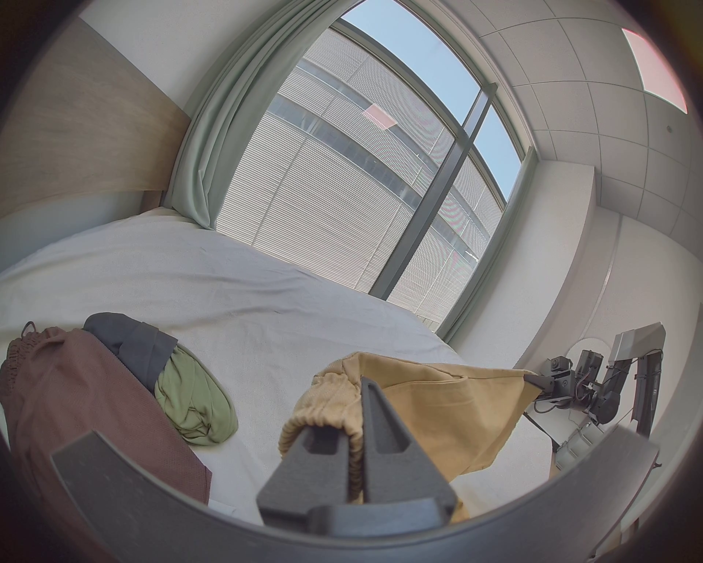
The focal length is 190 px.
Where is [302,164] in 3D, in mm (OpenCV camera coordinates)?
(-291, -706, 1015)

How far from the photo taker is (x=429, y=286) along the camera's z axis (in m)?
1.748

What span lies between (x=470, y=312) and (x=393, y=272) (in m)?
1.132

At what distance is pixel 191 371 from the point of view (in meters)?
0.208

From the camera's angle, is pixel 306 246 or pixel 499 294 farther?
pixel 499 294

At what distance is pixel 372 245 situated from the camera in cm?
145.2

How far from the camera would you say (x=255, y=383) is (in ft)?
0.960

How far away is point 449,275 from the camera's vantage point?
71.39 inches

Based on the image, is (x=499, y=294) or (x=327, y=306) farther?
(x=499, y=294)

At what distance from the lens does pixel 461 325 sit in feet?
6.259

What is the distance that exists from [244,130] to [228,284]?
31.01 inches

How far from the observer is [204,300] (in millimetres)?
391

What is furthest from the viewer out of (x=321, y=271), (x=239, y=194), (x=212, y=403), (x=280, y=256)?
(x=321, y=271)

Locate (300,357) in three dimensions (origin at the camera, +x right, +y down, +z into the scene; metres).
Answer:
(-0.120, 0.179, 0.425)

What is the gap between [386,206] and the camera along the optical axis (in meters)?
1.369

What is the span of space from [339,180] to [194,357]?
3.981ft

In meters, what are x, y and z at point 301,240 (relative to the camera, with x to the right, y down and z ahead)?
(-0.326, -0.267, 1.205)

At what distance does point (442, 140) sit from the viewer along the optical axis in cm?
131.5

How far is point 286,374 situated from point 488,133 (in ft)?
8.335

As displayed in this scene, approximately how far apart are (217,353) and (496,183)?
258.7 centimetres

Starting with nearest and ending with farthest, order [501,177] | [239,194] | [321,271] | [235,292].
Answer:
1. [235,292]
2. [239,194]
3. [321,271]
4. [501,177]

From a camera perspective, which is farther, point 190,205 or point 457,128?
point 457,128

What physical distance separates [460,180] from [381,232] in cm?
94.3
